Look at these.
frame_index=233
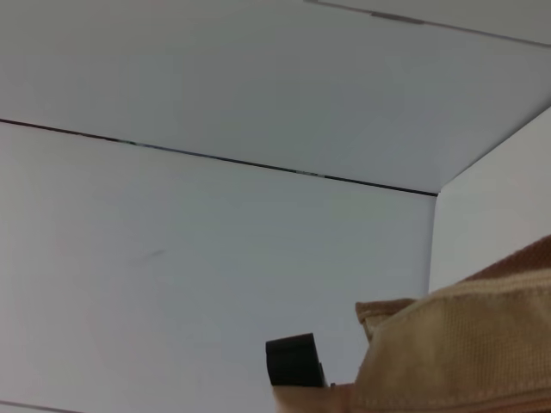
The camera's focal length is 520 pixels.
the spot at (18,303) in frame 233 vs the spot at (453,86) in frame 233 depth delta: 0.212 meters
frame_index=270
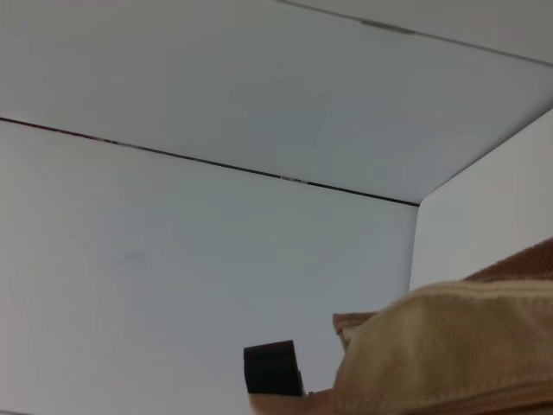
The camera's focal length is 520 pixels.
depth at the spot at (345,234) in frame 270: 0.813 meters
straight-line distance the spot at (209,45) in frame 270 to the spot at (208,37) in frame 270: 0.011 meters
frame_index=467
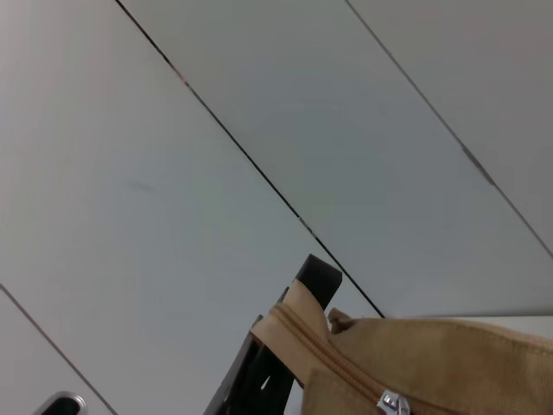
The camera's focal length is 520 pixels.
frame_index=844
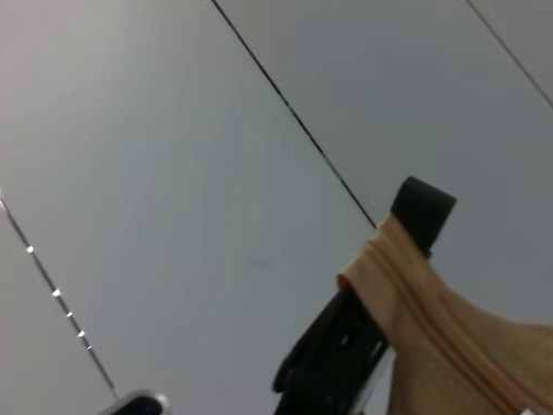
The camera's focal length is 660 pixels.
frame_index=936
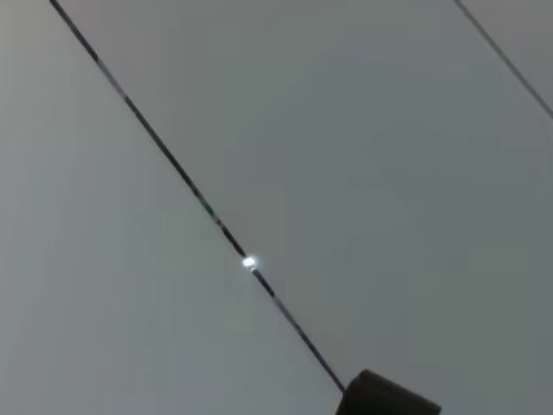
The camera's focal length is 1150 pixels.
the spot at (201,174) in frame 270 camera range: 0.807 meters
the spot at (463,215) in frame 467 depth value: 0.568 meters
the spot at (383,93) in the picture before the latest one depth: 0.755 meters
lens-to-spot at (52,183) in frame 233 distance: 0.791 meters
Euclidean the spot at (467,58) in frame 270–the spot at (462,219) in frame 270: 0.244 meters
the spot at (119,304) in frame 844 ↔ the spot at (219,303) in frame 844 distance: 0.123 meters
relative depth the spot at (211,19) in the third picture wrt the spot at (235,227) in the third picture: -0.144 meters
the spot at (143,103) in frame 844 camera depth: 0.936 meters
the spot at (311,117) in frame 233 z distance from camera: 0.642 meters
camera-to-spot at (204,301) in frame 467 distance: 0.791 meters
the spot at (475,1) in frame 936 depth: 0.622 meters
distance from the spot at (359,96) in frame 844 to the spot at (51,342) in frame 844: 0.472 meters
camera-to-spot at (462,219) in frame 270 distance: 0.660 meters
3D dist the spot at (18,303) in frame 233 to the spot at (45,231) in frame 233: 0.108 meters
